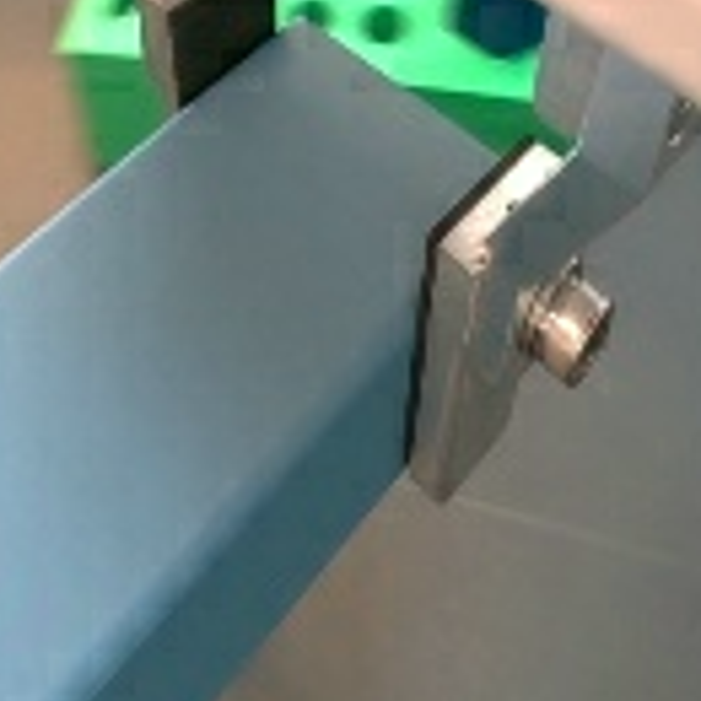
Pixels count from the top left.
more distant: point (29, 671) or point (121, 24)	point (121, 24)
point (649, 283)–point (682, 67) distance	12.3 in
shallower of point (590, 563) and point (299, 466)	point (299, 466)
point (649, 283) distance to camera	14.5 in
further back: point (137, 180) or point (682, 67)	point (137, 180)
